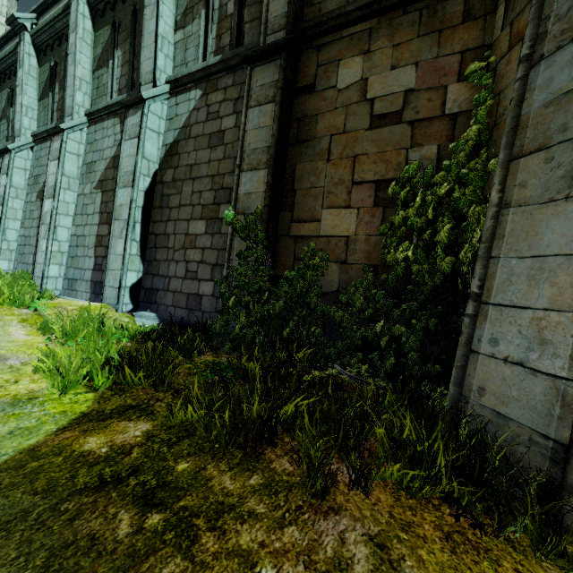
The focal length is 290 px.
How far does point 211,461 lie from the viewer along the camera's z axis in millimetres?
1897

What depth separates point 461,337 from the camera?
2.48 metres

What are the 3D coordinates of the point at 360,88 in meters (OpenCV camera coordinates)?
(1.21, -3.24, 4.68)

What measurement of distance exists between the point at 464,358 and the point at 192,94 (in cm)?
751

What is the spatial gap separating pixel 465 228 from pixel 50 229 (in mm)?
10124

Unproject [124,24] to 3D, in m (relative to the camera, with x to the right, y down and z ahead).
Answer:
(-4.54, -7.36, 8.05)

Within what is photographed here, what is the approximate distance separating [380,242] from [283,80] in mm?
3165

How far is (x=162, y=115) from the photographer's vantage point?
6.93 metres

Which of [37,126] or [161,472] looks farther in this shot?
[37,126]

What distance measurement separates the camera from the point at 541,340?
6.31ft

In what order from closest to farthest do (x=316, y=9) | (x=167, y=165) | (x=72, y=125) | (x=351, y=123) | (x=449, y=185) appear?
(x=449, y=185)
(x=351, y=123)
(x=316, y=9)
(x=167, y=165)
(x=72, y=125)

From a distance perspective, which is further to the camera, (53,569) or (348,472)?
(348,472)

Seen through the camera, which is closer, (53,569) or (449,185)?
(53,569)

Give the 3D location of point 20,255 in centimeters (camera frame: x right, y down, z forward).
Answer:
(-946, -110, 1017)

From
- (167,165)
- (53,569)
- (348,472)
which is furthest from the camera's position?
(167,165)

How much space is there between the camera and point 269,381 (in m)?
2.99

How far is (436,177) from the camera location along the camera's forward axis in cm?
381

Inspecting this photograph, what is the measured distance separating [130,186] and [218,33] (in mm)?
3926

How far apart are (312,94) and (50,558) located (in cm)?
618

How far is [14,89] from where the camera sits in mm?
11664

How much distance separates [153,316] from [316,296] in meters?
3.80

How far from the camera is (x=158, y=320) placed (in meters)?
6.15

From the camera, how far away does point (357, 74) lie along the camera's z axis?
473 cm
